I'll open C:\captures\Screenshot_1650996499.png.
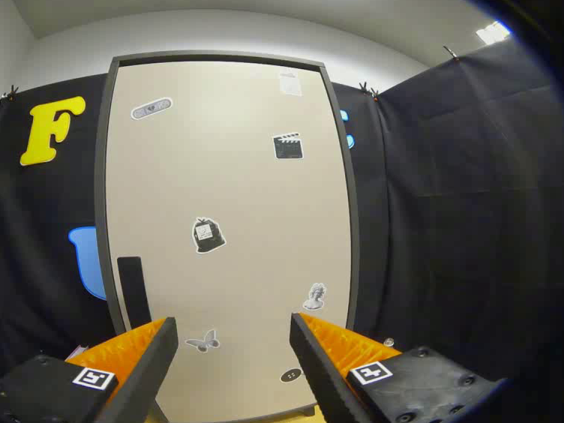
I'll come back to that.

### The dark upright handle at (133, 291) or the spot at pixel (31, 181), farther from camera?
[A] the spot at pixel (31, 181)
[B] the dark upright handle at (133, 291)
A

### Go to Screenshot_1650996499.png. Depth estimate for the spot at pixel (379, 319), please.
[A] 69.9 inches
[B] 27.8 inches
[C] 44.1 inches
C

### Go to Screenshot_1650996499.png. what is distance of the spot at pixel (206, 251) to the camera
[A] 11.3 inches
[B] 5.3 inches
A

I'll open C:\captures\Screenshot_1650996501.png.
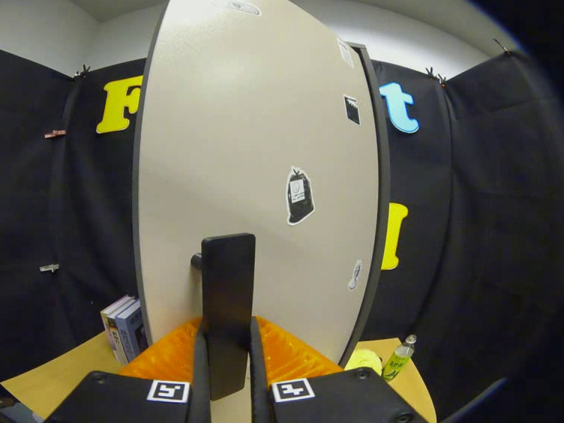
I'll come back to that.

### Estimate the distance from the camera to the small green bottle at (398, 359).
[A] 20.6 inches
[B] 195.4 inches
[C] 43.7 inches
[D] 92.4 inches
A

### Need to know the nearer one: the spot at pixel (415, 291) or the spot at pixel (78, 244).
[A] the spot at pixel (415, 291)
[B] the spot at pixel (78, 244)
B

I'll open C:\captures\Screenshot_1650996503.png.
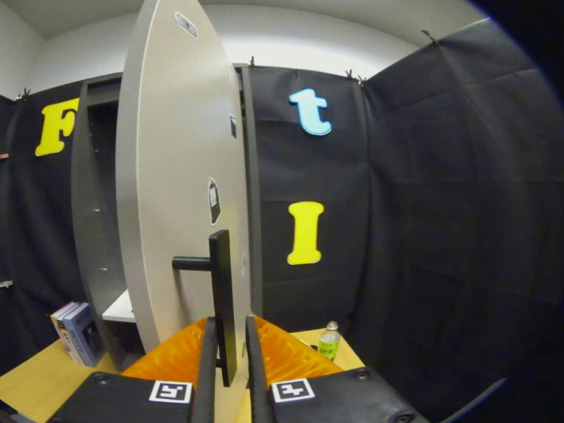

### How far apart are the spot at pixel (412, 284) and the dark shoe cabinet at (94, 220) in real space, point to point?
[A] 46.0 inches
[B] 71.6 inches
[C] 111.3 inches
A

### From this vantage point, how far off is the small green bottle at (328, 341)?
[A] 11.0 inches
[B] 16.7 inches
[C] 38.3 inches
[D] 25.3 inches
D

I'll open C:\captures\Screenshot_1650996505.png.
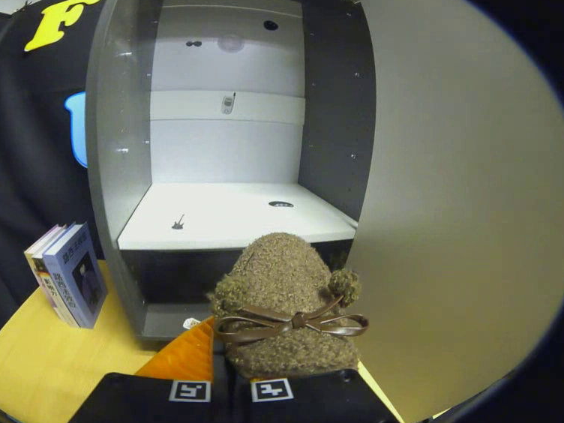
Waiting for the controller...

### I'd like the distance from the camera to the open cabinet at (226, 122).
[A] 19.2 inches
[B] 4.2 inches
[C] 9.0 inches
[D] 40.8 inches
A

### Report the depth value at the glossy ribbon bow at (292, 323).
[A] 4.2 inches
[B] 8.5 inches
A

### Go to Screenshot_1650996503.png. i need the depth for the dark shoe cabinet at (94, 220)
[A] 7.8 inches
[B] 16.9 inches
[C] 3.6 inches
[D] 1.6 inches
B

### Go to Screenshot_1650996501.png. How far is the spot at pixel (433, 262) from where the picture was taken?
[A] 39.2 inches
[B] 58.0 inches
A

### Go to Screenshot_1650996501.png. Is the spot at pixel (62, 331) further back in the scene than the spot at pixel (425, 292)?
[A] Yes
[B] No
B

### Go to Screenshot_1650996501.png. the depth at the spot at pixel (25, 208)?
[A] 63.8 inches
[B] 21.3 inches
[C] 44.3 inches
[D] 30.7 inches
B

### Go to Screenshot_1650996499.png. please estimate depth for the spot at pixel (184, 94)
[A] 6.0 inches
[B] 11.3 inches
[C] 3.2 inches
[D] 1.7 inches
B

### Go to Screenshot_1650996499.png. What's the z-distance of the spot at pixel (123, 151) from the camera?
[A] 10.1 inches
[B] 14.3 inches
A

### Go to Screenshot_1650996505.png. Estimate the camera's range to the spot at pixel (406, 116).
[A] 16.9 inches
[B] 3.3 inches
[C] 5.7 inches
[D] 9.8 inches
D

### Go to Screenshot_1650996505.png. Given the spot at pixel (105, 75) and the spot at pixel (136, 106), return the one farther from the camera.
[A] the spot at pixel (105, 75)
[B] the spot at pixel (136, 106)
B

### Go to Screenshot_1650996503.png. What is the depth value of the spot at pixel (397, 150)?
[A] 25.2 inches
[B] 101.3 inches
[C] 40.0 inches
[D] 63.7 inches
C

